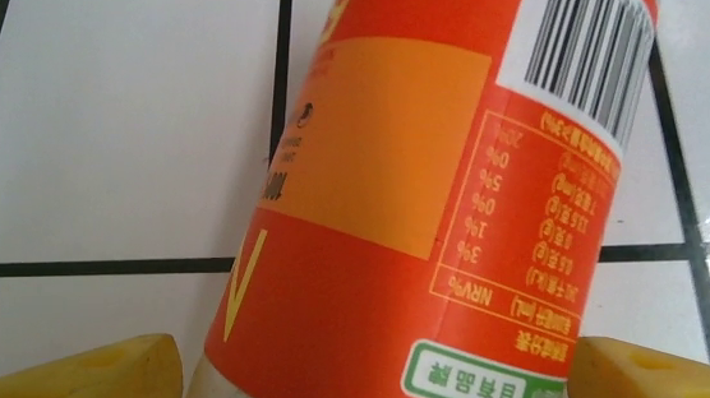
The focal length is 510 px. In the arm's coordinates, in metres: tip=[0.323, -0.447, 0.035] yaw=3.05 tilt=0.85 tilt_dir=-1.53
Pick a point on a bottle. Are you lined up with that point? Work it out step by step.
Bottle: at (392, 334)
Where the gripper would land if it went straight down: (374, 361)
Gap right in the image ≈ 0.008 m
Gap up in the image ≈ 0.003 m
Image right, in the arm's axes = (cos(yaw), sin(yaw)) = (cos(3.05), sin(3.05)) = (-0.996, 0.091)
Image up, in the arm's axes = (-sin(yaw), cos(yaw)) = (-0.091, -0.996)
Move = gap right × image right + gap up × image up = 0.008 × (-0.996, 0.091) + 0.003 × (-0.091, -0.996) = (-0.008, -0.002) m
Goal = tip + move = (0.323, -0.447) + (-0.008, -0.002) = (0.315, -0.449) m
Length of the move = √((-0.008)² + (-0.002)²) = 0.008 m
Lined up (within 0.02 m)? 0.008 < 0.02, so yes
